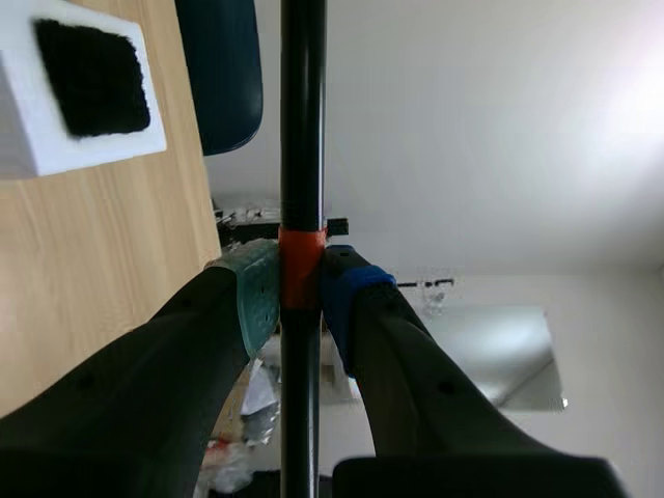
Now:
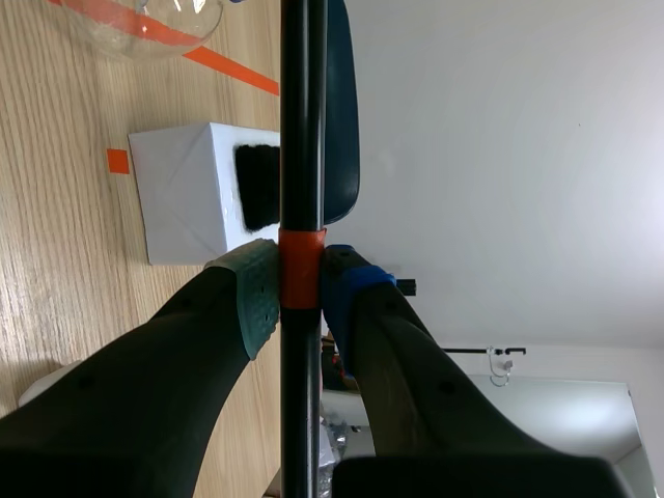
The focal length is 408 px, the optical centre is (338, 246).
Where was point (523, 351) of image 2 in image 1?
[451, 282]
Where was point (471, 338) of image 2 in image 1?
[402, 273]
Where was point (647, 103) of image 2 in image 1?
[569, 27]
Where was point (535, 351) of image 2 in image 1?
[463, 281]
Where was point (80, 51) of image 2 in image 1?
out of view
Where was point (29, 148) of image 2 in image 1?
out of view
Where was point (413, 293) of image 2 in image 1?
[346, 231]
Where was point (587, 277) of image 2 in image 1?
[511, 209]
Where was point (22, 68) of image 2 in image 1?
out of view
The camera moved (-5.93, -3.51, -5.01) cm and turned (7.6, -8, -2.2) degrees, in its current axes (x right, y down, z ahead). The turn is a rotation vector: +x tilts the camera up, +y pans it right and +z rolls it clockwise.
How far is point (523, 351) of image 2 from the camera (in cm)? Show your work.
Match in image 1: (451, 282)
Lens distortion: small
With the camera's turn undone = (451, 282) rotated by (-7.6, 8, 2.2) degrees = (516, 347)
Disparity in x = 516 - 523 = -7 px, too small to triangulate
Depth by eye ~ 184.0 cm
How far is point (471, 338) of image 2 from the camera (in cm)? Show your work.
Match in image 1: (402, 273)
Lens distortion: small
With the camera's turn undone = (402, 273) rotated by (-7.6, 8, 2.2) degrees = (462, 334)
Disparity in x = 462 - 471 = -9 px, too small to triangulate
Depth by eye ~ 230.1 cm
